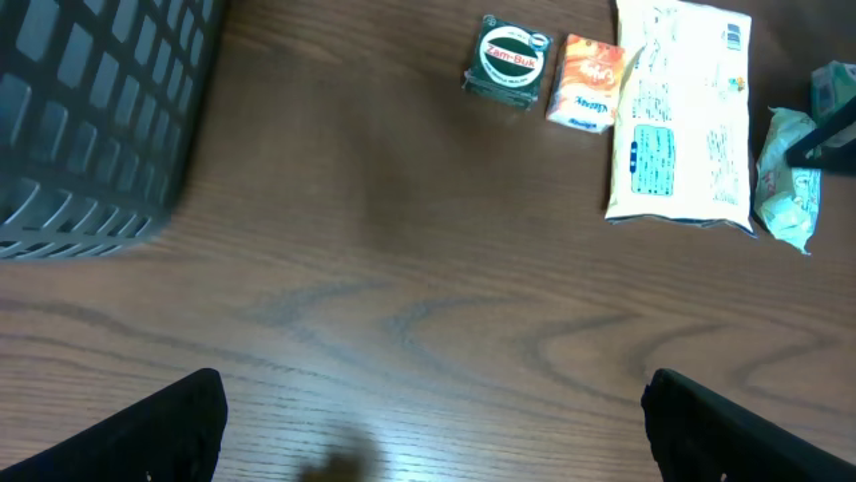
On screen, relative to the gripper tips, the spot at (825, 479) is lower.
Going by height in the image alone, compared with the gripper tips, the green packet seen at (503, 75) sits higher.
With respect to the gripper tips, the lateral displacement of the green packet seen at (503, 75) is 6.0 cm to the right.
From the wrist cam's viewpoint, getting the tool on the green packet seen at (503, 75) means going up.
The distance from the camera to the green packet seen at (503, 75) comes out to 36.0 cm.
